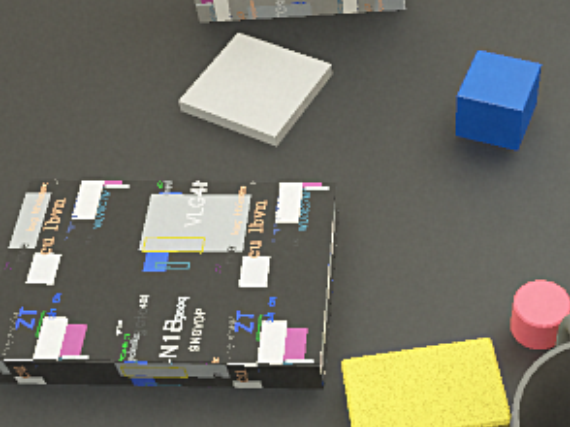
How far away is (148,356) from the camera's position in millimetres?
579

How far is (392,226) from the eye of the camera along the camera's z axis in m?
0.655

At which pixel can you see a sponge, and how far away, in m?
(425, 400), 0.543 m

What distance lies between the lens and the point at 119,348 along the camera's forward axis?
0.585m

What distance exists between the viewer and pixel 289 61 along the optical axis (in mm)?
752

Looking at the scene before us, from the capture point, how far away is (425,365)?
557 mm

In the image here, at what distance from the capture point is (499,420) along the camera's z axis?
53.0cm

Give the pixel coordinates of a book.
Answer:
(165, 286)
